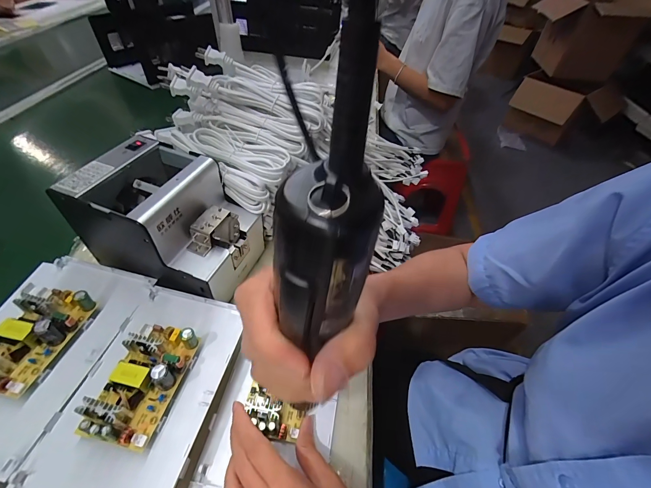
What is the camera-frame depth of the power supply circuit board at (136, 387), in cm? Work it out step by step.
Edges: (184, 328), (104, 441)
Physical size across the view ≈ 12.4 cm
Apparent size = √((184 − 104)² + (441 − 328)²) = 138 px
Focal length ≈ 310 px
Distance from the camera = focal length × physical size / apparent size = 310 × 12.4 / 138 = 27.9 cm
